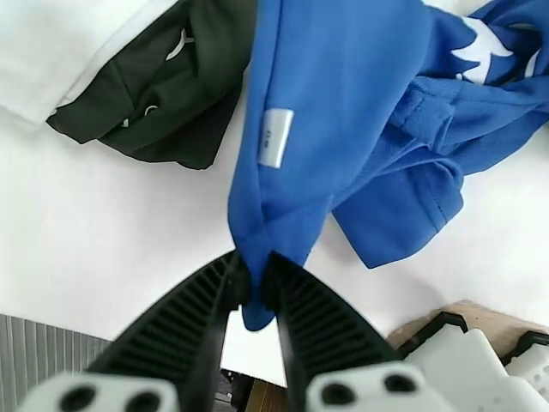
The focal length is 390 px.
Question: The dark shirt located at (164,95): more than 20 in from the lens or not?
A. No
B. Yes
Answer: A

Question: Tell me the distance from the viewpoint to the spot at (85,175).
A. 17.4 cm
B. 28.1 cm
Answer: B

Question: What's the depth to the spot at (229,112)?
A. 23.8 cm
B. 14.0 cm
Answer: A

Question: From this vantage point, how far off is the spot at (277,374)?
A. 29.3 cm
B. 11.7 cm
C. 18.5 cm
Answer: A

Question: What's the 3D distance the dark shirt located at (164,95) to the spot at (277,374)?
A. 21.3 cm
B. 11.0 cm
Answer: A

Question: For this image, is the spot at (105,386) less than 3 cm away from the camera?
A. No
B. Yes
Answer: A

